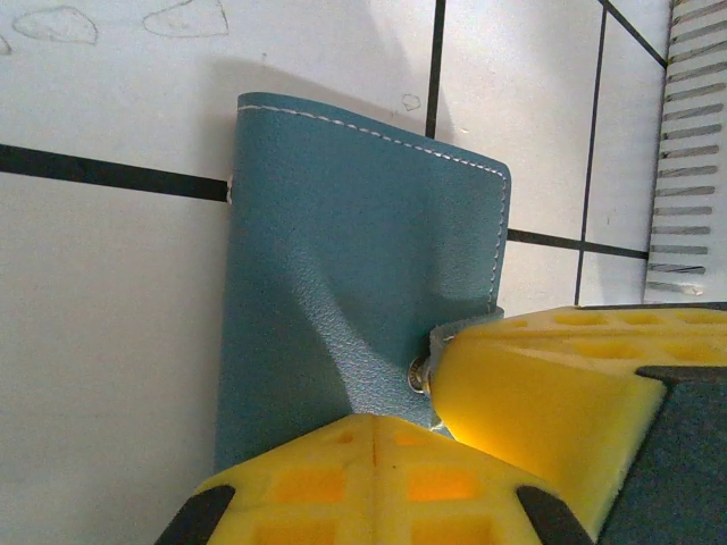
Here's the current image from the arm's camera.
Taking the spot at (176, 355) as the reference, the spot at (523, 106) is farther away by 6.7 cm.
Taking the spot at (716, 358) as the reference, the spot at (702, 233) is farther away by 14.1 cm.
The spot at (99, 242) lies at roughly 7.3 cm from the camera.
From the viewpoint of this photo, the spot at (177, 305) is 8.2 cm away.
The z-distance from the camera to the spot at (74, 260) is 7.1 cm.
